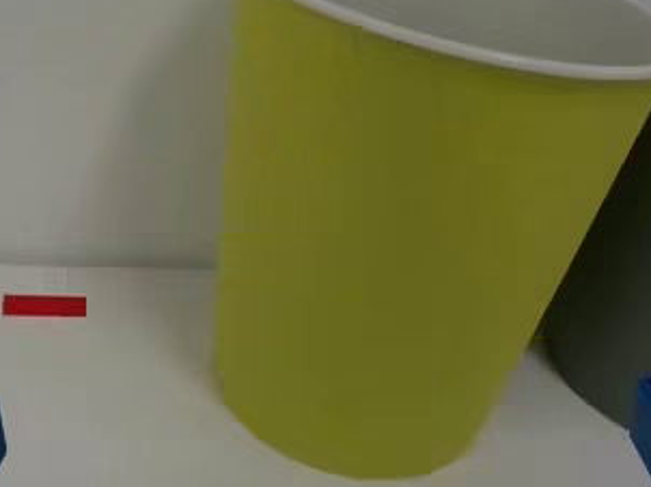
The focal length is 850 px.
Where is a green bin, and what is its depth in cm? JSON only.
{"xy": [393, 229], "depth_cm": 34.4}
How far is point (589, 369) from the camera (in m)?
0.497
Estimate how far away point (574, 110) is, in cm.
31.3
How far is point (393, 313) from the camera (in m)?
0.367
